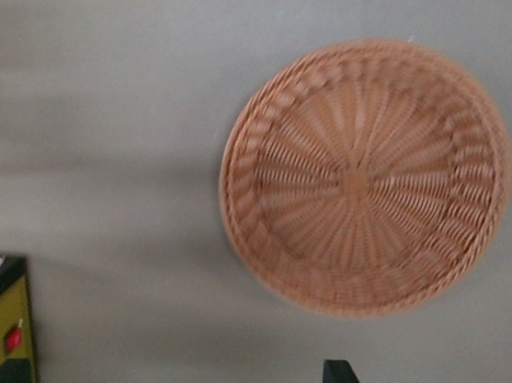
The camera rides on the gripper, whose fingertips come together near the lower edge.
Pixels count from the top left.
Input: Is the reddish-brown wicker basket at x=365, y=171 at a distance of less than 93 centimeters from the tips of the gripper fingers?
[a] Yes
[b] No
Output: a
